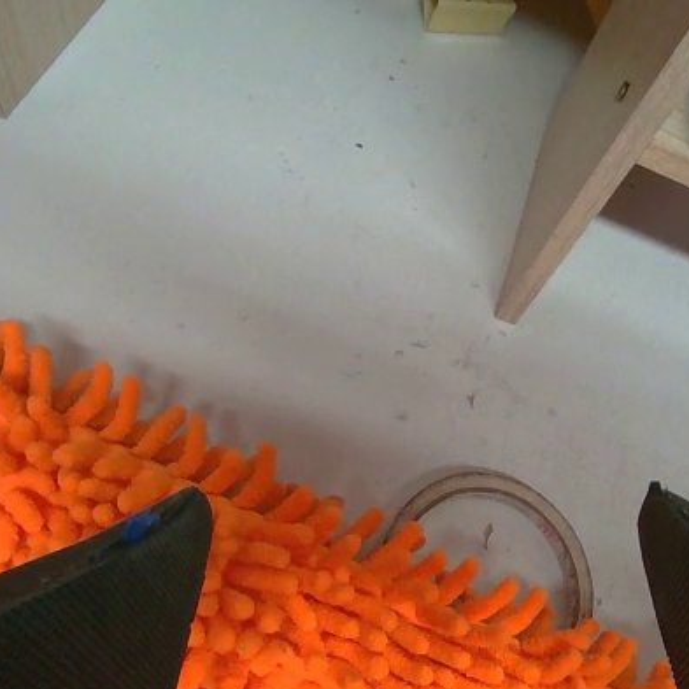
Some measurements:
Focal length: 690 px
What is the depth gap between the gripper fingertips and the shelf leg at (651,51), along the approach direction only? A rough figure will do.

6 inches

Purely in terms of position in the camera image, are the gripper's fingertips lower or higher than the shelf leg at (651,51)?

lower

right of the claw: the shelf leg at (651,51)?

yes

